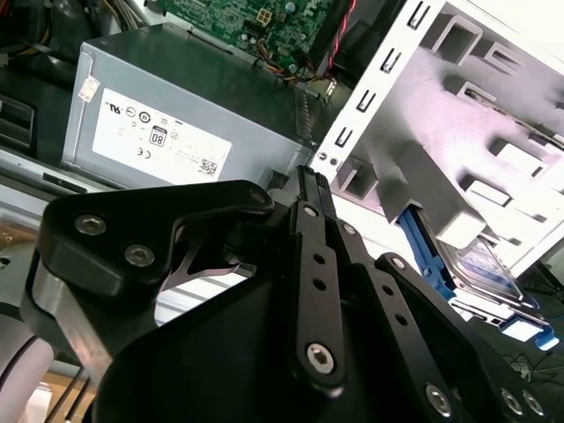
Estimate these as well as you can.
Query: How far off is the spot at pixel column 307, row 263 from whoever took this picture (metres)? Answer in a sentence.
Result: I'd say 0.089 meters.
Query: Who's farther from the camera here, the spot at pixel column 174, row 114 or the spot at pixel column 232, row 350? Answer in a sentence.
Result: That would be the spot at pixel column 174, row 114.
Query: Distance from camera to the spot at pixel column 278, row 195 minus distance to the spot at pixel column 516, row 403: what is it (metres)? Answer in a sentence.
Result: It's 0.060 meters deeper.
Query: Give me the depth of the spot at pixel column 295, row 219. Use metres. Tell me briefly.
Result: 0.113 meters.
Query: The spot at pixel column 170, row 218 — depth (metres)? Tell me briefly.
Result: Depth: 0.088 meters.
